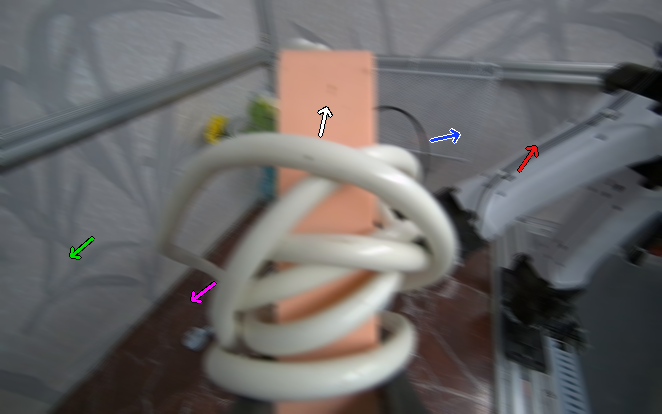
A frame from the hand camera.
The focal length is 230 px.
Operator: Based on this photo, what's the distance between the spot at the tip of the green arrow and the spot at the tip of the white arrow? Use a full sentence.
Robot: In the real scene, the spot at the tip of the green arrow and the spot at the tip of the white arrow are separated by 60.6 cm, point to point.
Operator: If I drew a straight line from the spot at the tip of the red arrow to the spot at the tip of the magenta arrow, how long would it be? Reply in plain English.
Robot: Straight-line distance, the spot at the tip of the red arrow to the spot at the tip of the magenta arrow: 69.6 cm.
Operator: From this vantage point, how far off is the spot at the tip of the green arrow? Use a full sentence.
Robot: The camera is separated from the spot at the tip of the green arrow by 42.8 cm.
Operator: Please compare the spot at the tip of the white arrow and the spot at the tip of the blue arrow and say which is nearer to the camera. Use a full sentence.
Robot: Checking the spot at the tip of the white arrow against the spot at the tip of the blue arrow, the one with less depth is the spot at the tip of the white arrow.
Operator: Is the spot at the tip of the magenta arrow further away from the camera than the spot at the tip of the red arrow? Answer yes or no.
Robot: Yes
